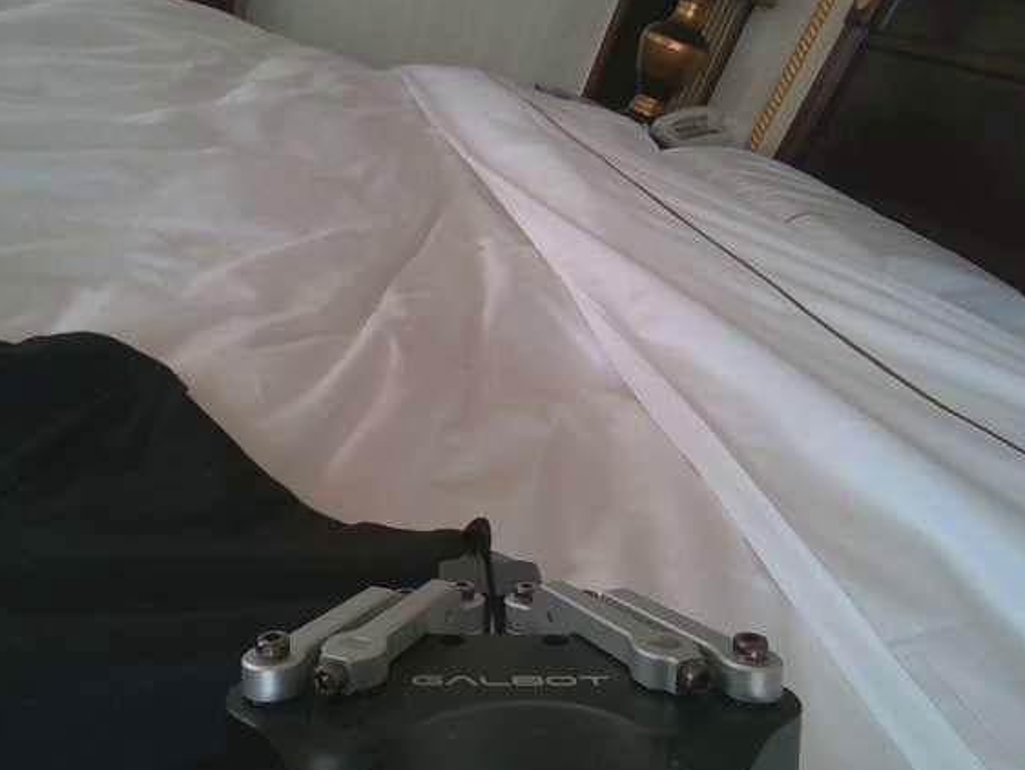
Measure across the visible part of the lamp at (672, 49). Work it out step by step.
Actual size ≈ 20.4 cm
Endpoints: (646, 27), (699, 72)
Size in pixels = √((699 − 646)² + (72 − 27)²) = 70 px
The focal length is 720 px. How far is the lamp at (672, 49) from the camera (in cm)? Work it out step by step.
Distance = focal length × actual size / size in pixels = 720 × 20.4 / 70 = 209.8 cm
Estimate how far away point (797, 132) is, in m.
1.757
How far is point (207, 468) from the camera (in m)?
0.294
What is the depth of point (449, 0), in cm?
309.0
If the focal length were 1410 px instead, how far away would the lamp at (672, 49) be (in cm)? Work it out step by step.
Distance = focal length × actual size / size in pixels = 1410 × 20.4 / 70 = 410.9 cm
